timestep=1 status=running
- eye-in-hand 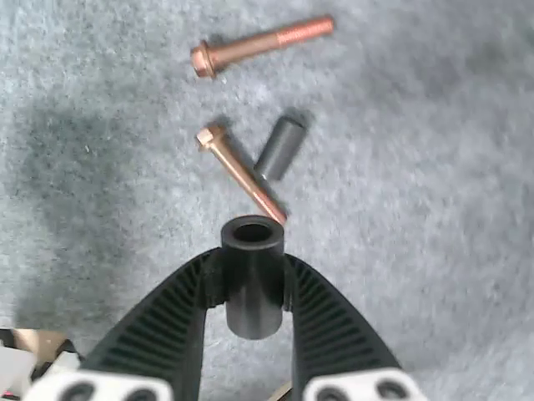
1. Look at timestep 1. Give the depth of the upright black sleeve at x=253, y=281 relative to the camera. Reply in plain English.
That's 4.4 inches.
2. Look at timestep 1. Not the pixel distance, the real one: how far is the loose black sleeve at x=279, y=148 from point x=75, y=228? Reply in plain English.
About 5.7 inches, straight-line.
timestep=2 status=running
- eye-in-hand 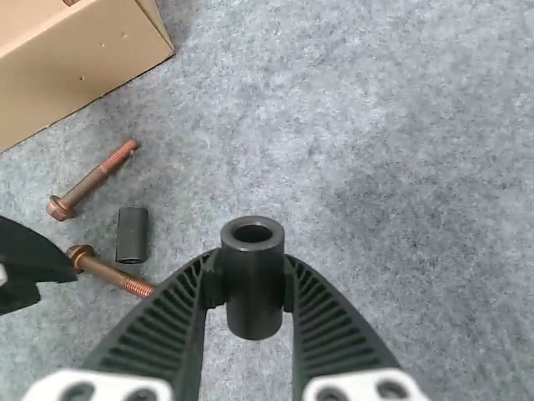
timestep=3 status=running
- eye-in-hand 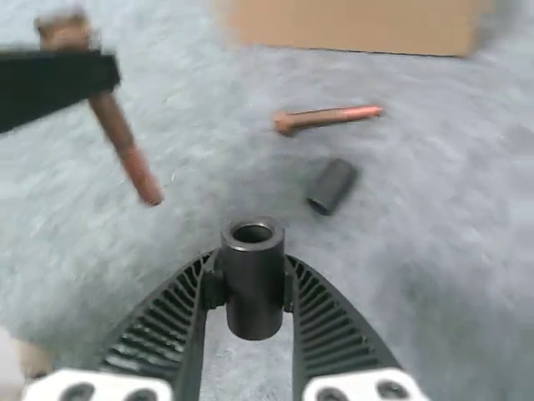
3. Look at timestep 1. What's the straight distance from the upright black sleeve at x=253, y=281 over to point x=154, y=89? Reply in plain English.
Just about 5.9 inches.
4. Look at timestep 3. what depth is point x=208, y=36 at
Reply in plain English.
Estimated at 13.5 inches.
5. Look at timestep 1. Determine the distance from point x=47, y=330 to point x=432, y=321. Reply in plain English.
Just about 10.7 inches.
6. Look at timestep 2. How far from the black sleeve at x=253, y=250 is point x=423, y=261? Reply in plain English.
roughly 5.2 inches
